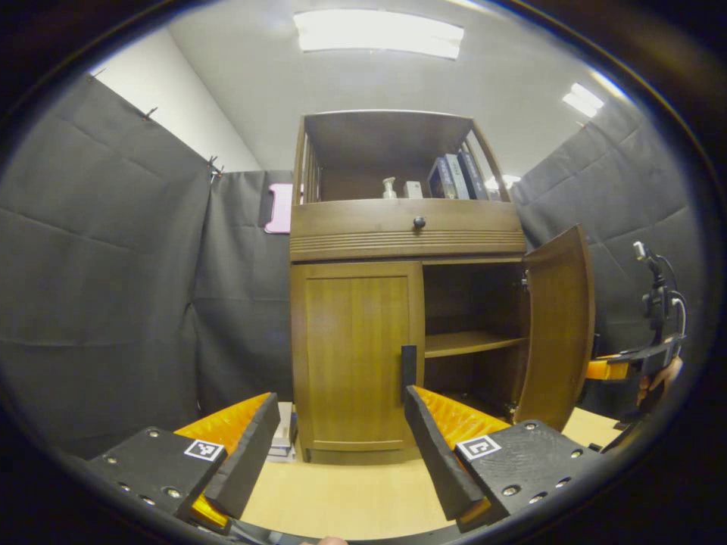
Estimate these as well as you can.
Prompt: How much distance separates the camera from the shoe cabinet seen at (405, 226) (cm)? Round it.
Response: About 52 cm

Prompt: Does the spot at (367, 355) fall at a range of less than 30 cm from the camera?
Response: No

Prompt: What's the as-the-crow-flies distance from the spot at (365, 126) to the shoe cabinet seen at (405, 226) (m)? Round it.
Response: About 0.54 m

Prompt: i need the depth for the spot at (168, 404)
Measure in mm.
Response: About 552 mm

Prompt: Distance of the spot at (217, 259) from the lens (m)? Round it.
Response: About 0.97 m

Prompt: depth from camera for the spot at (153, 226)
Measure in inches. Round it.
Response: About 27 in

